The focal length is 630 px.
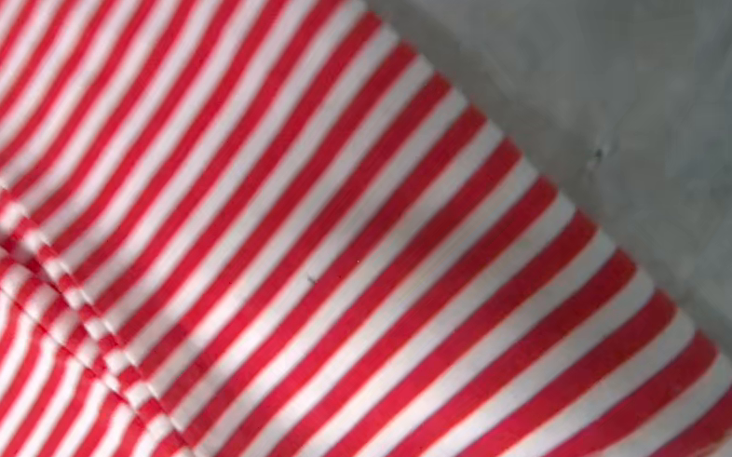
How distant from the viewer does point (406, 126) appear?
14.5 centimetres

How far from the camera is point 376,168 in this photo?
14.7cm

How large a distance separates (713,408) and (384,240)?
0.066m

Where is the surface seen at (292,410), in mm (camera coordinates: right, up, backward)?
(-19, -42, -158)

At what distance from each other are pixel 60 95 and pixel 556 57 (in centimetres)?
11.6

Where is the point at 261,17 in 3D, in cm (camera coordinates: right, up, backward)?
(-2.4, 4.6, -14.3)

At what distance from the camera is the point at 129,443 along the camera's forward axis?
165 mm

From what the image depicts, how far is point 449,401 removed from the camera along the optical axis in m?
0.152

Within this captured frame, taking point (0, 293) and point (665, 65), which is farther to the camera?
point (0, 293)

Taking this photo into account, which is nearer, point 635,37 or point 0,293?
point 635,37

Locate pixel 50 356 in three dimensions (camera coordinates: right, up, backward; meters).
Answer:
(-0.088, -0.035, -0.163)

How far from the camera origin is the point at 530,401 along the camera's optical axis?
0.150m

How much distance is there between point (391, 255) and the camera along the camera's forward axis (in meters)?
0.150

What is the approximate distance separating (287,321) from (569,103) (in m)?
0.074

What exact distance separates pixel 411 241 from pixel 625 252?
40 millimetres

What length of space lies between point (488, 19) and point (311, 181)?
0.158 feet

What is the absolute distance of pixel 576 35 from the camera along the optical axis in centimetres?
14.1

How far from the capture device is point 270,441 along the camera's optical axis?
0.160 metres

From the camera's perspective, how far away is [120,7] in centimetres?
14.7
